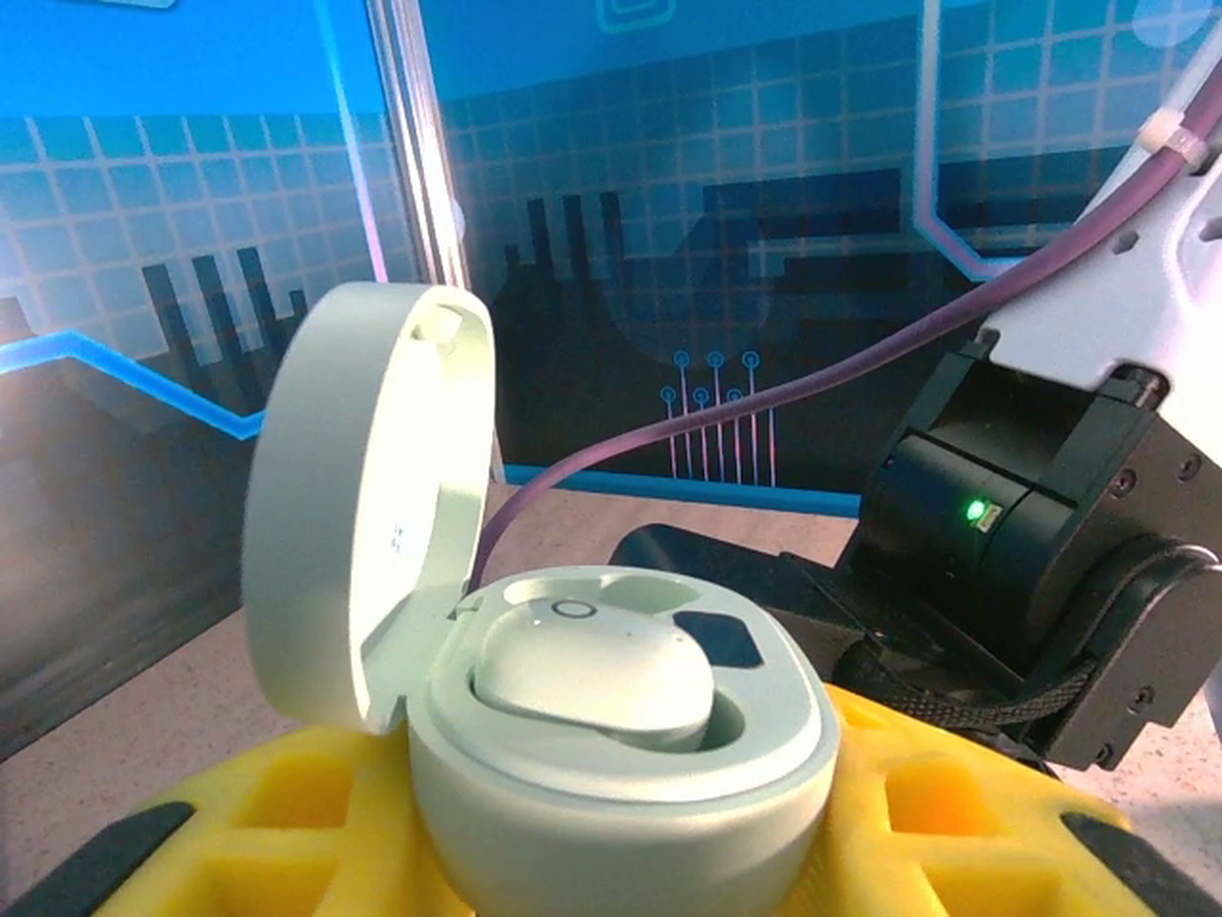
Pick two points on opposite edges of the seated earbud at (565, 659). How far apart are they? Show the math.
Physical span ≈ 2.1 cm
Edges: (485, 638), (713, 699)
Span in the image = √((713 − 485)² + (699 − 638)²) = 236 px
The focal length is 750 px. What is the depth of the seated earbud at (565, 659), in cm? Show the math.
Depth = focal length × physical span / span in the image = 750 × 2.1 / 236 = 6.7 cm
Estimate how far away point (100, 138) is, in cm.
53.6
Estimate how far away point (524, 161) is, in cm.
76.3
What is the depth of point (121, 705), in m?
0.54
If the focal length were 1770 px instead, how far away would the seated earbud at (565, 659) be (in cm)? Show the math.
Depth = focal length × physical span / span in the image = 1770 × 2.1 / 236 = 15.8 cm
